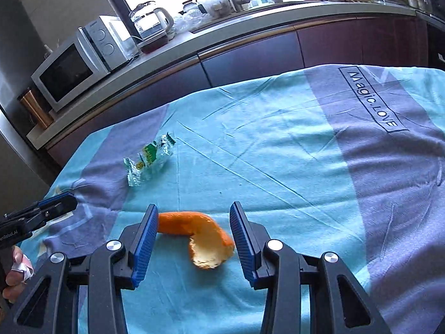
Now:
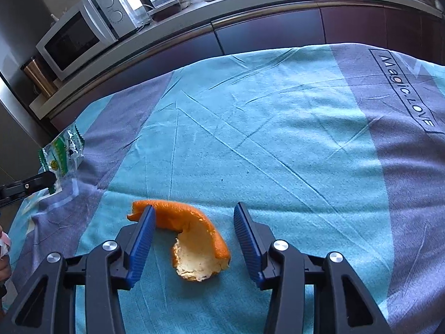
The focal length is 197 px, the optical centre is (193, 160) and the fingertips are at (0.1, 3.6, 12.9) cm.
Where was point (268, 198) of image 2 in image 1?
[258, 202]
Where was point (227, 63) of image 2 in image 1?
[216, 95]
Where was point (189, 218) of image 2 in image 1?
[199, 222]
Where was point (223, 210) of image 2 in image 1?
[224, 215]
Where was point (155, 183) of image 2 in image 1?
[166, 201]
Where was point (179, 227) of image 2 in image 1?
[191, 231]
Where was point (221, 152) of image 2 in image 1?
[217, 172]
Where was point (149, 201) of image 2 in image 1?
[164, 214]
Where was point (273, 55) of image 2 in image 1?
[255, 85]
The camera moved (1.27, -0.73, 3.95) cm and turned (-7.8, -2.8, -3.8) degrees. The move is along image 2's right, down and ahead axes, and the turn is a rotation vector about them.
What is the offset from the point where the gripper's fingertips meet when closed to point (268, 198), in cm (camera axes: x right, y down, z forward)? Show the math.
Match in image 1: (258, 202)
Lens distortion: small
With the camera's turn undone = (258, 202) rotated by (7.8, 2.8, 3.8) degrees = (265, 180)
Parallax in y = 180 − 198 = -18 px
Pixels from centre = 180 − 160 = 20 px
Depth = (focal length × move down − pixels from centre × move ahead) / parallax = (197 × (-0.73) − 20 × 3.95) / (-18) = (-143.81 − 79) / (-18) = -222.81 / (-18) = 12.4 cm
Right of the camera ≈ 5.1 cm
Down from the camera ≈ 2.5 cm
Offset = (right, down, depth) − fingertips = (5.1, 2.5, 12.4) − (0.1, 3.6, 12.9) = (5.0, -1.1, -0.5) cm
Is that point where the fingertips would close? maybe
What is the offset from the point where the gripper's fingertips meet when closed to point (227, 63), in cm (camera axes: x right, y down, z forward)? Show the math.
Match in image 1: (216, 95)
Lens distortion: too large to triangulate
Depth by eye ≈ 25.9 cm
Right of the camera ≈ 5.1 cm
Down from the camera ≈ -14.2 cm
Offset = (right, down, depth) − fingertips = (5.1, -14.2, 25.9) − (0.1, 3.6, 12.9) = (5.0, -17.8, 13.0) cm
Is that point where the fingertips would close? no
